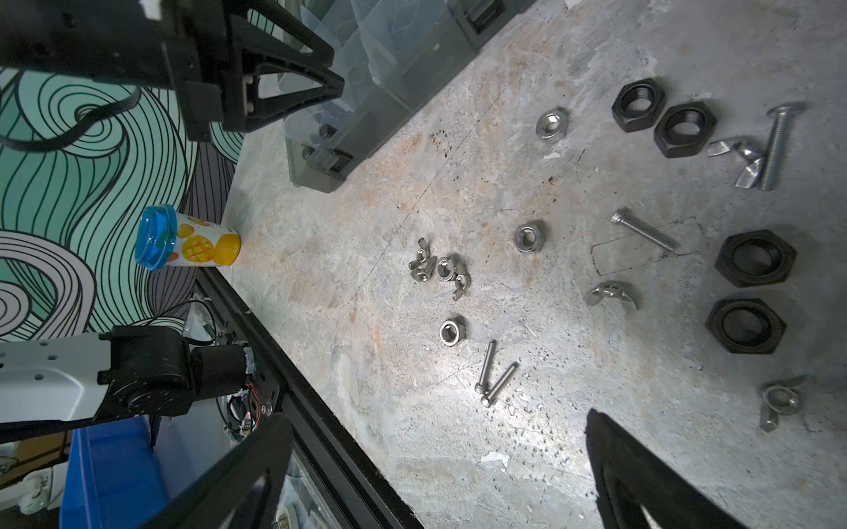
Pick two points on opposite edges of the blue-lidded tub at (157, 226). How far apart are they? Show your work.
True size ≈ 9.3 cm
Opposite edges: (151, 270), (161, 205)
Size in pixels = √((161 - 151)² + (270 - 205)²) = 66 px
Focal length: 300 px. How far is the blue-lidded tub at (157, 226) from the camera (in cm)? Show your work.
Depth = focal length × true size / size in pixels = 300 × 9.3 / 66 = 42.3 cm
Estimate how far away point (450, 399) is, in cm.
23.7
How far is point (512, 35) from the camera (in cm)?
24.4
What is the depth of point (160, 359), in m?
0.331
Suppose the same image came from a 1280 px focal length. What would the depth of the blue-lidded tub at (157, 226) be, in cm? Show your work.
Depth = focal length × true size / size in pixels = 1280 × 9.3 / 66 = 180.4 cm
